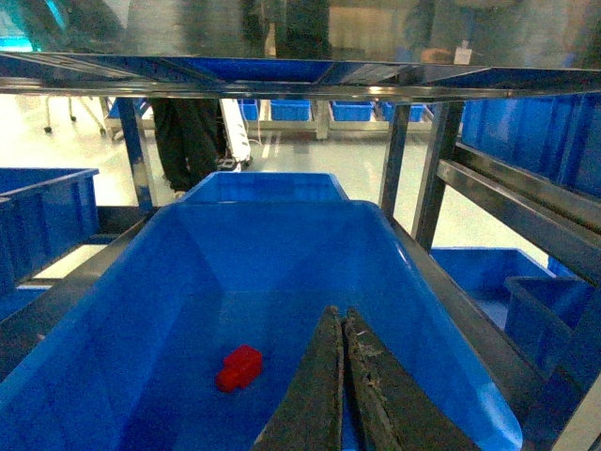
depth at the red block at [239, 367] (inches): 17.8
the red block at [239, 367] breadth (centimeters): 4.4
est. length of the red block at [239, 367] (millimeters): 63
